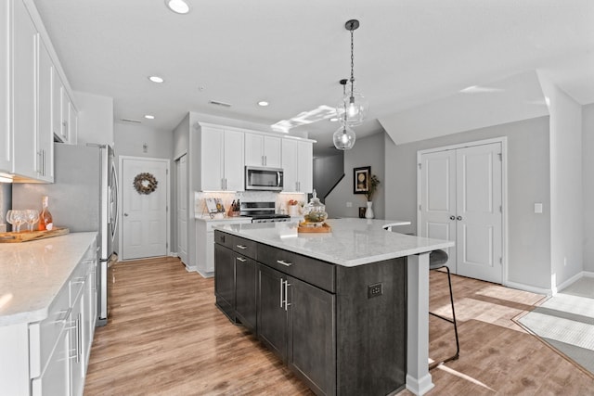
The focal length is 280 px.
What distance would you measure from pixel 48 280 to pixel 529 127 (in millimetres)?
5075

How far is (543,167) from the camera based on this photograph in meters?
3.70

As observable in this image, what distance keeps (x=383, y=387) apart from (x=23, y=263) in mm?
2064

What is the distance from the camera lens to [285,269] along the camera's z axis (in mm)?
1923

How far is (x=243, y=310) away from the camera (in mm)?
2523

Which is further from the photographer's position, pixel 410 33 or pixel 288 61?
pixel 288 61

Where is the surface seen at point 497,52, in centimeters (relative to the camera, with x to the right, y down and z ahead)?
(205, -149, 291)

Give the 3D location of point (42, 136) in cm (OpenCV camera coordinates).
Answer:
(-194, -47, 217)

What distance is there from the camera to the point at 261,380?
193 centimetres

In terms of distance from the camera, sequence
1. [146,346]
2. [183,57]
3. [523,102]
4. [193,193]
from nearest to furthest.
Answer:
1. [146,346]
2. [183,57]
3. [523,102]
4. [193,193]

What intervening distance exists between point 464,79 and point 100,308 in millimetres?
4829

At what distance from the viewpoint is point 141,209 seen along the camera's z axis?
19.1ft

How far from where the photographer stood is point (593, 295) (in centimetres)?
362

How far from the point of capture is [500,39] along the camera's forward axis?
2668 mm

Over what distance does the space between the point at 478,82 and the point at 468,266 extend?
8.88 feet

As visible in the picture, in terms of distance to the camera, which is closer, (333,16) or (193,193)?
(333,16)

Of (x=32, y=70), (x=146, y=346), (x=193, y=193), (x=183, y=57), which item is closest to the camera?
(x=32, y=70)

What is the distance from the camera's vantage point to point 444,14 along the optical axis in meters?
2.30

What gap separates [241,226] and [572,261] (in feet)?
15.6

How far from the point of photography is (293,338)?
185 centimetres

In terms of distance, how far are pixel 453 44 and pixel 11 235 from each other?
4009mm

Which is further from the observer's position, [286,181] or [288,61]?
[286,181]

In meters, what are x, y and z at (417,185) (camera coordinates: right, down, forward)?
(2.18, -0.22, 5.16)
